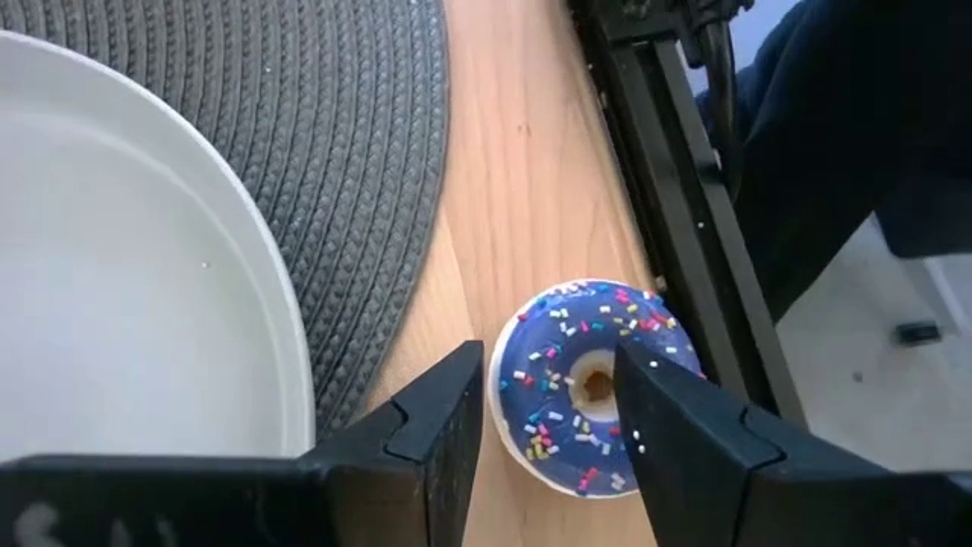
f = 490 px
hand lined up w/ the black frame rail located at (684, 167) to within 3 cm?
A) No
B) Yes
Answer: A
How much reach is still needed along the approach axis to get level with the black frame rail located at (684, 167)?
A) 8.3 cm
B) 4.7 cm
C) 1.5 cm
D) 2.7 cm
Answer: B
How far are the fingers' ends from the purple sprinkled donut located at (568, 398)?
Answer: 1.4 cm.
